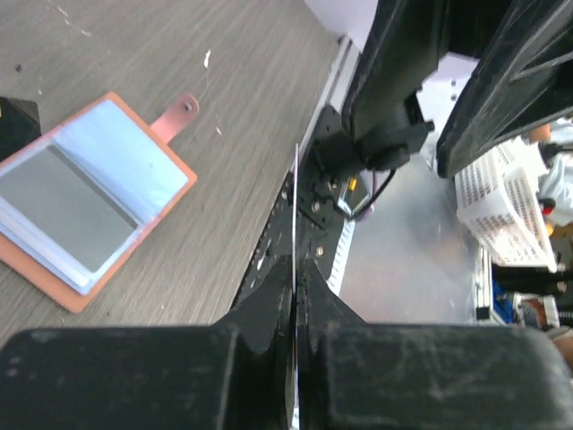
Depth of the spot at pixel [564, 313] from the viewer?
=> 3183 millimeters
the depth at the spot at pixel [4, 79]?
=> 286 millimeters
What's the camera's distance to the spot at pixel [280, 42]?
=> 551 millimeters
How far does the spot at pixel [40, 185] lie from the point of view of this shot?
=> 273 millimeters
